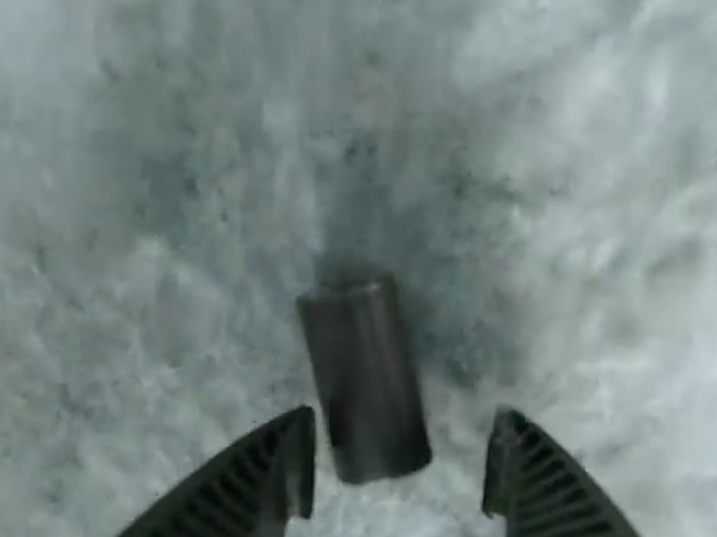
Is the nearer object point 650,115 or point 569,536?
point 569,536

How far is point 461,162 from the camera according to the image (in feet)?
0.45

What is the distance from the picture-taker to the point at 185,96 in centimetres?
13.5

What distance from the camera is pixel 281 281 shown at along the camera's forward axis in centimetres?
13.4

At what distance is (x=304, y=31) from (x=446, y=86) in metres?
0.03

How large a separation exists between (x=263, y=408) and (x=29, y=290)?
0.163 ft

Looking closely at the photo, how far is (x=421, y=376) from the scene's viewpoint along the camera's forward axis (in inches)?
5.31

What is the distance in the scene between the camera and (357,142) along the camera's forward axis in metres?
0.14

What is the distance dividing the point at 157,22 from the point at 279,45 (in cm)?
2.4

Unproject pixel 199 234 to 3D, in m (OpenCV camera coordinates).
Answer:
(-0.031, -0.007, 0.134)

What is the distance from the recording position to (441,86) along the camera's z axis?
0.14m

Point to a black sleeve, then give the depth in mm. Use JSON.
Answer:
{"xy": [357, 363], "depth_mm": 123}

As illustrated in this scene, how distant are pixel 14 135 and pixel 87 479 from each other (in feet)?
0.22

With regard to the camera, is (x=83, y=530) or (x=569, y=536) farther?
(x=83, y=530)

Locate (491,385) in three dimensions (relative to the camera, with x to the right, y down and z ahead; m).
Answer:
(0.026, 0.023, 0.135)

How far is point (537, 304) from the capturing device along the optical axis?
136 millimetres

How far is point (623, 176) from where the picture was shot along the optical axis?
0.14 meters

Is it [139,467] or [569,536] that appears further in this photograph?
[139,467]
